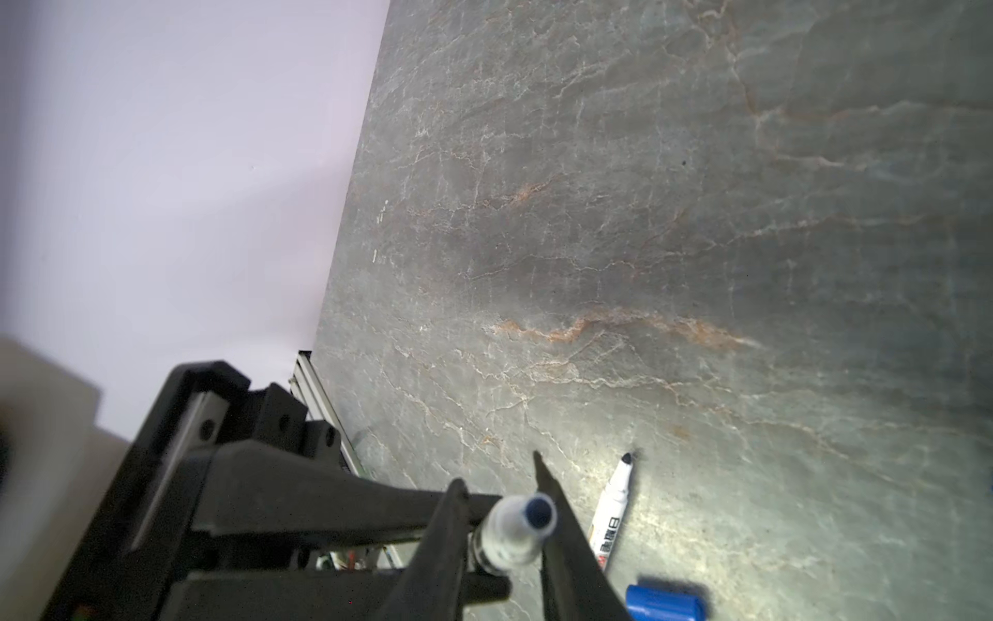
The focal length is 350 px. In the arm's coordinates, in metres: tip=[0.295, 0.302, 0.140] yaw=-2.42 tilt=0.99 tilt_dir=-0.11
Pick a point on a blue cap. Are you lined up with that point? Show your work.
Blue cap: at (660, 600)
Where the gripper would land if lowered straight down: (675, 437)
Offset right in the image ≈ -0.012 m
Offset up in the image ≈ -0.071 m
Image right, in the arm's axes = (cos(yaw), sin(yaw)) = (cos(-2.42), sin(-2.42)) = (-0.751, -0.661)
Image up, in the arm's axes = (-sin(yaw), cos(yaw)) = (0.661, -0.751)
Move = offset right × image right + offset up × image up = -0.012 × (-0.751, -0.661) + (-0.071) × (0.661, -0.751) = (-0.038, 0.061) m
New position = tip + move = (0.295, 0.302) + (-0.038, 0.061) = (0.257, 0.363) m
Distance to move = √((-0.038)² + 0.061²) = 0.072 m
Lined up (within 0.02 m)? 0.072 ≥ 0.02, so no
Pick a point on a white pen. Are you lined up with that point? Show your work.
White pen: at (612, 505)
Where the gripper would land if lowered straight down: (675, 437)
Offset right in the image ≈ -0.032 m
Offset up in the image ≈ -0.035 m
Image right, in the arm's axes = (cos(yaw), sin(yaw)) = (cos(-2.42), sin(-2.42)) = (-0.751, -0.661)
Image up, in the arm's axes = (-sin(yaw), cos(yaw)) = (0.661, -0.751)
Move = offset right × image right + offset up × image up = -0.032 × (-0.751, -0.661) + (-0.035) × (0.661, -0.751) = (0.001, 0.047) m
New position = tip + move = (0.295, 0.302) + (0.001, 0.047) = (0.296, 0.349) m
Distance to move = √(0.001² + 0.047²) = 0.047 m
Lined up (within 0.02 m)? 0.047 ≥ 0.02, so no
